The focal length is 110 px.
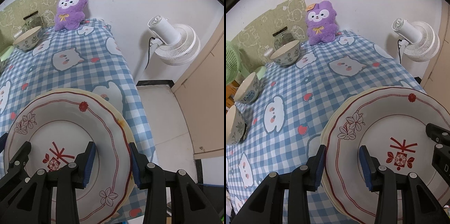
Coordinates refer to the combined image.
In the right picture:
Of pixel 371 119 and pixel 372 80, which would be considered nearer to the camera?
pixel 371 119

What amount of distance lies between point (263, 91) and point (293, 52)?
16.9cm

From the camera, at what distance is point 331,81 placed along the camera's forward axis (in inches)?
9.57

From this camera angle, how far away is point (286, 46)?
0.333m

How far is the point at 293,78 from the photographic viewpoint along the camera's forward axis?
290 millimetres

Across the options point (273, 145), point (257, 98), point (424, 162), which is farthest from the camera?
point (257, 98)

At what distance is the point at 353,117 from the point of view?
127 millimetres

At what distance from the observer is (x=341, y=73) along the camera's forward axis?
0.824ft

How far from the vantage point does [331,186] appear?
8.3cm

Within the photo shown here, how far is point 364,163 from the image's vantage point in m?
0.089

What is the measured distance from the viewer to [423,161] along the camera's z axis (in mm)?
96

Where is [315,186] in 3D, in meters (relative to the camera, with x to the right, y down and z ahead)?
(-0.017, 0.054, 0.062)

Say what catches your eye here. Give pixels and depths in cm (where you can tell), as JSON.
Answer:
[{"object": "plush toy", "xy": [321, 22]}, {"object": "tabletop", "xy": [324, 82], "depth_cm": 24.6}]

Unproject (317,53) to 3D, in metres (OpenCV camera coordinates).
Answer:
(-0.075, -0.207, 0.331)

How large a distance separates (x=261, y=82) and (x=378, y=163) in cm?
48.3

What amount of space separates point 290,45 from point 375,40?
51.2 centimetres

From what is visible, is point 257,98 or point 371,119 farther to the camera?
point 257,98

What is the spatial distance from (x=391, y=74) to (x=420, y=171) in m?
0.212
